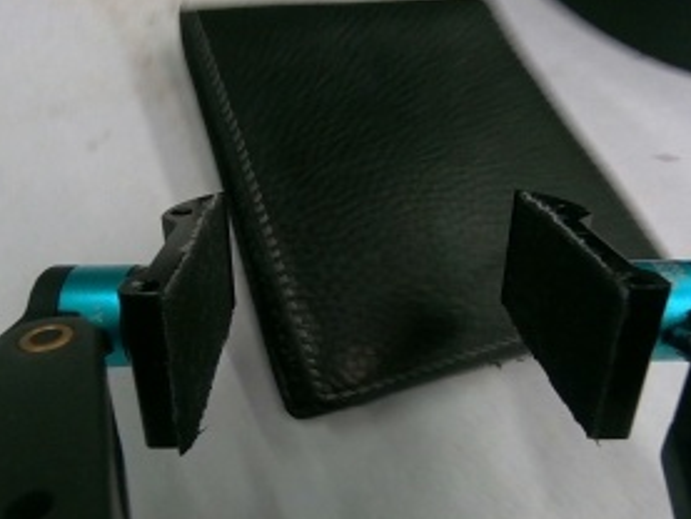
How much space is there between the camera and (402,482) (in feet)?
0.348

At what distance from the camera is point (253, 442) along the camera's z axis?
10.4cm

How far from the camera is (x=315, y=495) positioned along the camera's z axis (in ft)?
0.333

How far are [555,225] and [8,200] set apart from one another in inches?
4.54

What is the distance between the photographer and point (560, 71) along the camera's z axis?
187 mm

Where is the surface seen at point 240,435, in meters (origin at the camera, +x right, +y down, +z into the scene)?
(-0.020, 0.034, 0.105)

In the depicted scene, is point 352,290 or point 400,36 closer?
point 352,290

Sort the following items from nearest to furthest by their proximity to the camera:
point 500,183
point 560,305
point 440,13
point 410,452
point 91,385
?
point 91,385 < point 560,305 < point 410,452 < point 500,183 < point 440,13

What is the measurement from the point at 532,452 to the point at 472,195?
0.203 ft

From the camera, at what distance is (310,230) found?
0.403ft

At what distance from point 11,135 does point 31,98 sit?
1.3cm

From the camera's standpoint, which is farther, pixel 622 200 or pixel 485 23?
pixel 485 23

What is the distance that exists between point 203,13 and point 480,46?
3.26 inches

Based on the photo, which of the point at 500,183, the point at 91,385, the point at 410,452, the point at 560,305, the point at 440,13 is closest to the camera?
the point at 91,385

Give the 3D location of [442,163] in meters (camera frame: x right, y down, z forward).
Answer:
(0.025, -0.025, 0.141)

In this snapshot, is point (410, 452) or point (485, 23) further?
point (485, 23)

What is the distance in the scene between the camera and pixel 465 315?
0.121 metres

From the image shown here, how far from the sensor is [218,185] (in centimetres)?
13.4

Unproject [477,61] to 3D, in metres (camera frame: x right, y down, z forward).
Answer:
(0.039, -0.059, 0.164)

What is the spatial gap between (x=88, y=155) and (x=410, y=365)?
92 mm

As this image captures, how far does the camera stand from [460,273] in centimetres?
12.7

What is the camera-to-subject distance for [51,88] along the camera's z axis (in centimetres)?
14.0

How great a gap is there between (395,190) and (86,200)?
7.3 centimetres
